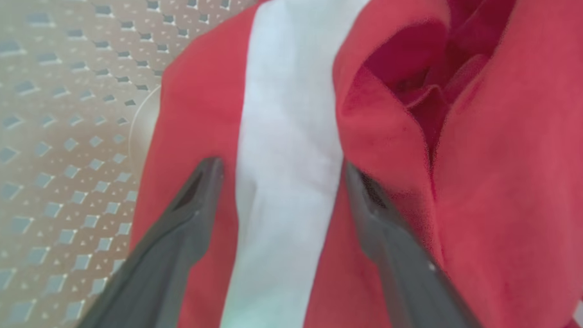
Q1. Which lies at the greater depth: the spot at pixel (124, 49) or the spot at pixel (43, 84)?
A1. The spot at pixel (124, 49).

Q2. Which lies at the greater depth: the spot at pixel (162, 56) or the spot at pixel (55, 61)?
A2. The spot at pixel (162, 56).

Q3. Which lies at the greater depth: the spot at pixel (75, 39) or the spot at pixel (95, 95)?
A3. The spot at pixel (95, 95).

Q4. Compute the depth of the spot at pixel (115, 40) in camera coordinates. In mm, please. Roughly is fine.
A4. About 135mm.

